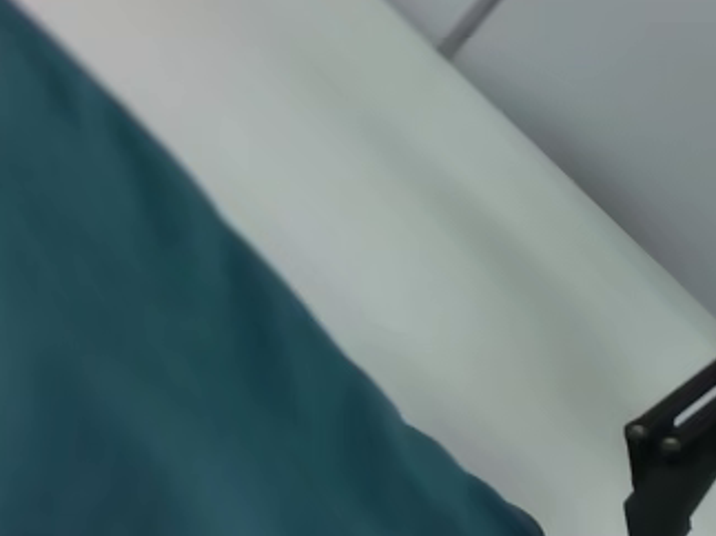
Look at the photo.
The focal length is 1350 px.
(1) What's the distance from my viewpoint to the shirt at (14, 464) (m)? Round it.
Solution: 0.31 m
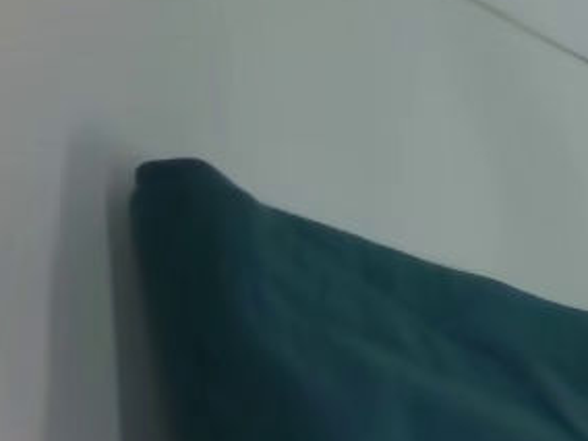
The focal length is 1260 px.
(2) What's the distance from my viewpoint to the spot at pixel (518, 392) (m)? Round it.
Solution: 0.34 m
